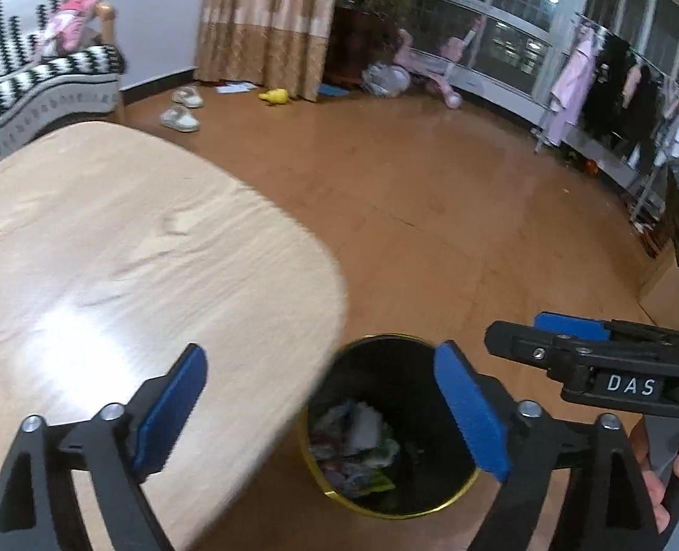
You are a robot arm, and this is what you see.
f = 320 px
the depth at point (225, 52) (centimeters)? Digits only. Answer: 157.6
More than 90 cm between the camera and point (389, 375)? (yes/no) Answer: no
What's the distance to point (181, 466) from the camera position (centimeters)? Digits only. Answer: 12.3
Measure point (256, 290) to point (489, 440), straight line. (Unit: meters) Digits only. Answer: 0.168
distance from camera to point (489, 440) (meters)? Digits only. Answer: 0.067
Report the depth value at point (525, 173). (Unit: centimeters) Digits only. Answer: 167.6
